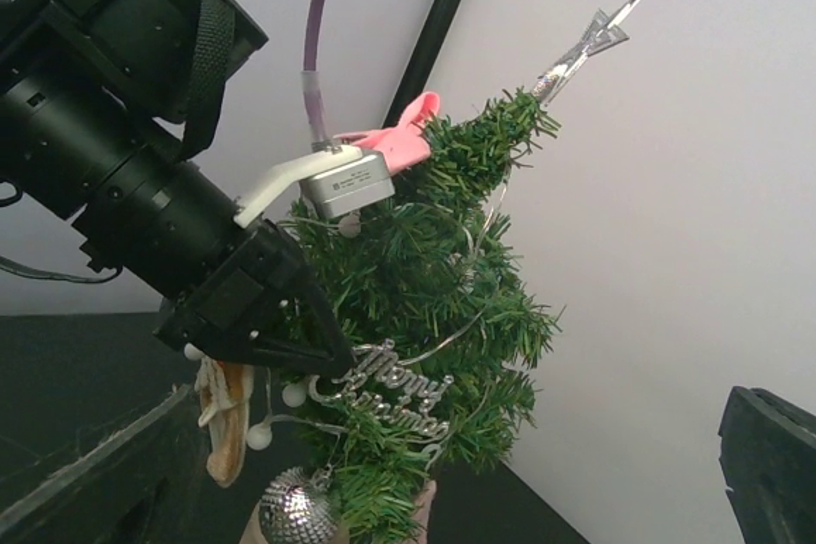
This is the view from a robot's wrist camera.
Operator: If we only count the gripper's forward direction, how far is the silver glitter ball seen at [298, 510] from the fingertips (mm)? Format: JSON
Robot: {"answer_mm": 129}
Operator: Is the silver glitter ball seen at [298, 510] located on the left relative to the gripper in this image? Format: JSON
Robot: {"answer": true}
